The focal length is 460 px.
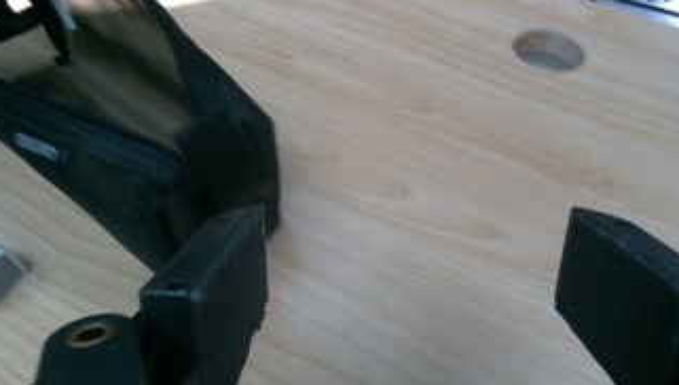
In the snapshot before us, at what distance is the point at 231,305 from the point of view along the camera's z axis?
81 millimetres

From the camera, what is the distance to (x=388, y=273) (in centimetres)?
20.3

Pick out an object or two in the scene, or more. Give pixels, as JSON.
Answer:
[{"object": "pouch", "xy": [132, 132]}]

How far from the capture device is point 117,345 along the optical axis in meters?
0.062

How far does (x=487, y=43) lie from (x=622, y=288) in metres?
0.273

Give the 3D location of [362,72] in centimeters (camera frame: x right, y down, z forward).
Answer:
(1.5, -7.5, 29.6)

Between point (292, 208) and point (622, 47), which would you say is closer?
point (292, 208)

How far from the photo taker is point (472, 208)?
0.742 ft

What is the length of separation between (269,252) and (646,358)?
0.162 meters

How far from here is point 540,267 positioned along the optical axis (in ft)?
0.669

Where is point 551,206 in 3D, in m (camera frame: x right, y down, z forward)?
(0.107, 0.007, 0.226)

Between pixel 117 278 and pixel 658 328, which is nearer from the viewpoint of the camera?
pixel 658 328

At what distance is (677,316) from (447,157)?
7.37 inches

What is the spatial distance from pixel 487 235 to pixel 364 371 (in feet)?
0.288

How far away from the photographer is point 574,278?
0.312ft

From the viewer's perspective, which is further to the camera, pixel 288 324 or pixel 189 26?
pixel 189 26

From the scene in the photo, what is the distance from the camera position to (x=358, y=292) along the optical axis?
197 millimetres

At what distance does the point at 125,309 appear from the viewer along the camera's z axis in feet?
0.637
